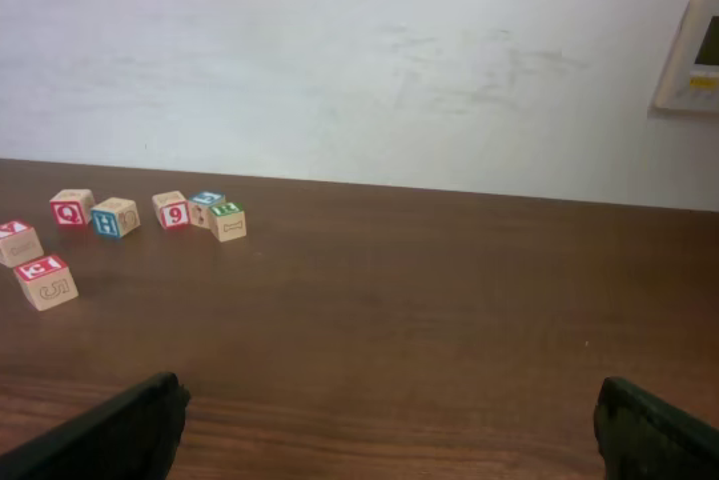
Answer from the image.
Measure the gap from the fingertips to the pale beige block at column 43, row 275. Give it in m.
The straight-line distance between the gripper tips and the pale beige block at column 43, row 275 is 0.376 m.
